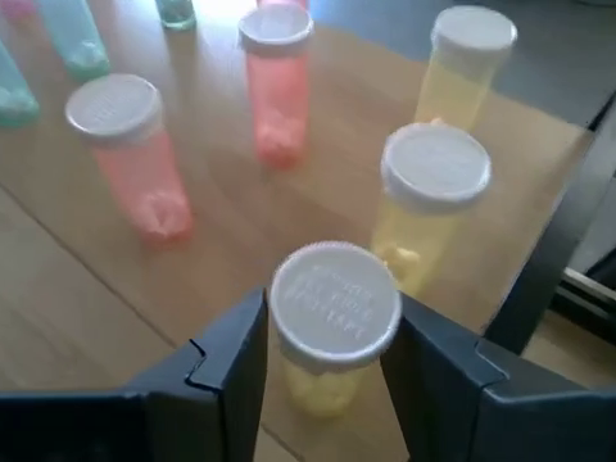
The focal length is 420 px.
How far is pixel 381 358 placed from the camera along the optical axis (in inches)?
3.87

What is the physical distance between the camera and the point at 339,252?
90 millimetres

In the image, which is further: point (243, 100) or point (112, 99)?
point (243, 100)

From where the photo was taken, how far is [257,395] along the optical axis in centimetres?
8.5

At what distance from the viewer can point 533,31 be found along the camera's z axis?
210.9 centimetres

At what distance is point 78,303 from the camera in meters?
0.306

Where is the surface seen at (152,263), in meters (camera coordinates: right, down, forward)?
(-0.061, 0.013, 0.158)

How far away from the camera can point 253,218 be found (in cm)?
17.2

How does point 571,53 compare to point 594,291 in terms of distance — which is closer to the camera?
point 594,291

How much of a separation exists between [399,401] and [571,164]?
0.521 ft

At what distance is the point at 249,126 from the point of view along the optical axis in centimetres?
20.4

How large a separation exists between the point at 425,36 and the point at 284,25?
7.182 ft

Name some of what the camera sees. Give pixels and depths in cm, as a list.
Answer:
- white cap (334,299): 8.5 cm

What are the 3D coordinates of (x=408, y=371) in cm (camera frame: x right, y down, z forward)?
(2.0, 2.8, 8.4)

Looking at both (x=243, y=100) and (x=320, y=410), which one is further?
(x=243, y=100)

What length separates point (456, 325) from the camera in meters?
0.083

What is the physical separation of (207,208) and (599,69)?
2347 mm

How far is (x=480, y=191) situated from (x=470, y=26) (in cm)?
7.3
